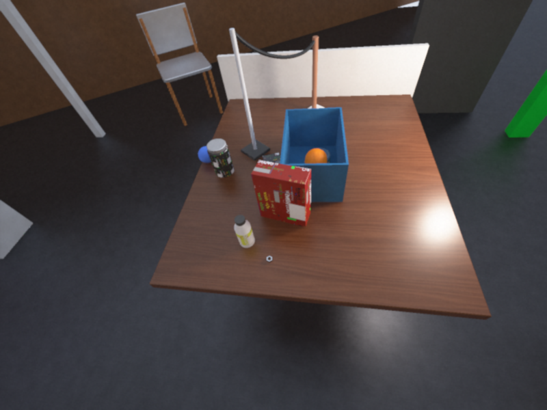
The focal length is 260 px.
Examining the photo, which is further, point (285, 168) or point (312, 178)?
point (312, 178)

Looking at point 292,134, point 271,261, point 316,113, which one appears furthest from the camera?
point 292,134

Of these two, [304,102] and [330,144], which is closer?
[330,144]

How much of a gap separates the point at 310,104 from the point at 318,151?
0.542 m

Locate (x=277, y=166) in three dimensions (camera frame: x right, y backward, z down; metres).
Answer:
(0.012, -0.736, -0.108)

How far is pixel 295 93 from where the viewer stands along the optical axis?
4.337 feet

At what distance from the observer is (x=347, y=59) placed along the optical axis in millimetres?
1166

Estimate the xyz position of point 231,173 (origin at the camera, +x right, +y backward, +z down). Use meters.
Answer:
(-0.163, -1.016, -0.121)

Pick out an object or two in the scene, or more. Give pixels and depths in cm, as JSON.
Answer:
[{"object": "box", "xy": [283, 192], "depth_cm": 74.0}, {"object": "bottle", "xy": [243, 231], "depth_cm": 74.7}, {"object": "jar", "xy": [220, 158], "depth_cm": 93.9}]

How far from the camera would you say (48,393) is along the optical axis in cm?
126.1

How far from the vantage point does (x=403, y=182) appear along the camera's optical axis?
0.914 metres

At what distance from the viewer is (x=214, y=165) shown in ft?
3.183

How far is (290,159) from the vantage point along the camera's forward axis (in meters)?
1.041

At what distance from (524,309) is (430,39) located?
181.3 centimetres

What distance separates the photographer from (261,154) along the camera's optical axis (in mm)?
1065

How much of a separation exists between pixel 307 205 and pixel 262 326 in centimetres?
86.2

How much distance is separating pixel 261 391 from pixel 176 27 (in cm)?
281.4

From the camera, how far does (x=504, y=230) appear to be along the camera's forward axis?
155.2 centimetres
